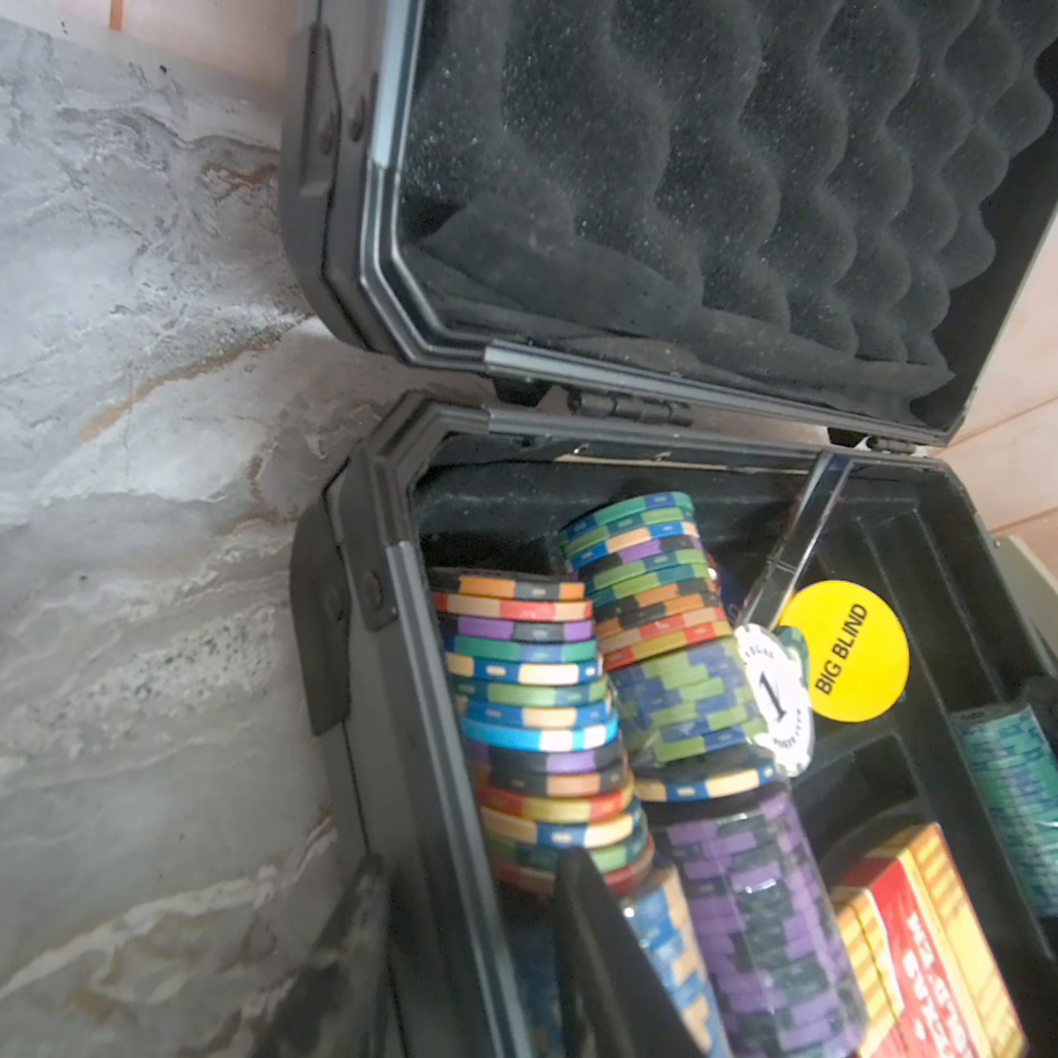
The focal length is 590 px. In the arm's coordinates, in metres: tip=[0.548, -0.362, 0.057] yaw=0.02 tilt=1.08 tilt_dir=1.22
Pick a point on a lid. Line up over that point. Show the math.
Lid: at (716, 204)
Spot straight below the gripper: (383, 878)
Gap right in the picture ≈ 0.043 m
Gap up in the picture ≈ 0.138 m
Picture right, in the arm's axes = (cos(yaw), sin(yaw)) = (cos(0.02), sin(0.02)) = (1.000, 0.020)
Picture up, in the arm's axes = (-sin(yaw), cos(yaw)) = (-0.020, 1.000)
Move = gap right × picture right + gap up × picture up = 0.043 × (1.000, 0.020) + 0.138 × (-0.020, 1.000) = (0.040, 0.139) m
New position = tip + move = (0.548, -0.362) + (0.040, 0.139) = (0.588, -0.223) m
Distance to move = √(0.040² + 0.139²) = 0.145 m
Lined up before the move (within 0.02 m)? 0.145 ≥ 0.02, so no
